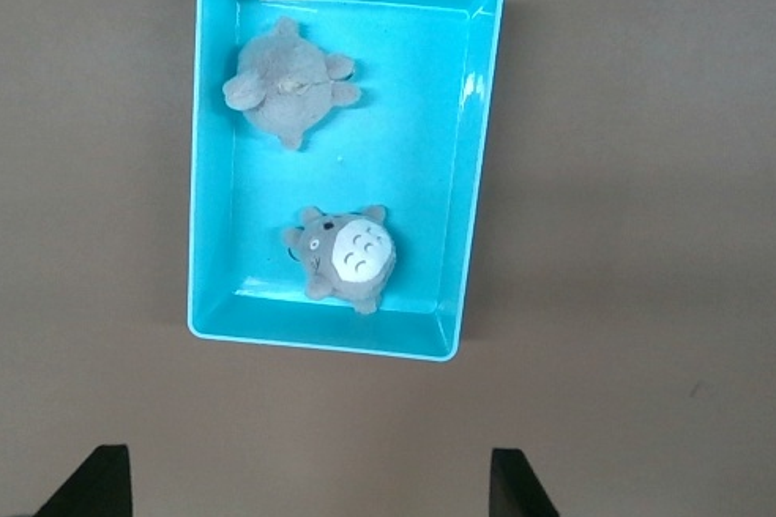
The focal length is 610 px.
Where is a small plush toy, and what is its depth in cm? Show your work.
Location: (286, 87)
Endpoints: (242, 49), (328, 110)
Size in pixels = sqrt((328 - 242)^2 + (110 - 49)^2) = 105 px
Real size ≈ 9.6 cm
Distance = focal length * real size / size in pixels = 610 * 9.6 / 105 = 55.8 cm
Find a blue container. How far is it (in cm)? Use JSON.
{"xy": [401, 150], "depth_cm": 60.5}
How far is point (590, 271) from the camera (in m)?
0.620
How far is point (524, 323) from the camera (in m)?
0.636
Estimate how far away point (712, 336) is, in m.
0.628
